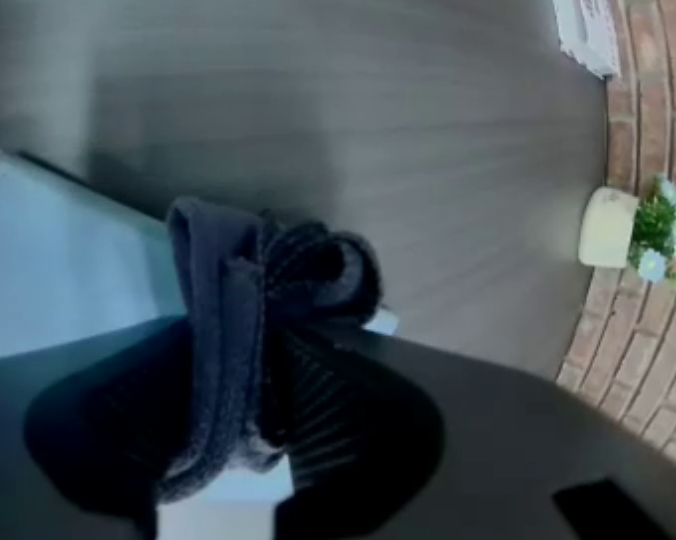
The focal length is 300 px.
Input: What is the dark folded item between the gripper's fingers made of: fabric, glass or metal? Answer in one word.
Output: Fabric
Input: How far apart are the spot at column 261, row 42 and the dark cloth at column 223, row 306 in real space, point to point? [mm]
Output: 108
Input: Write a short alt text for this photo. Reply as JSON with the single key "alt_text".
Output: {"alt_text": "A gripper holding a folded dark cloth above a grey surface, with a brick wall at the right edge"}
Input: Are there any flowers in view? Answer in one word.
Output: Yes
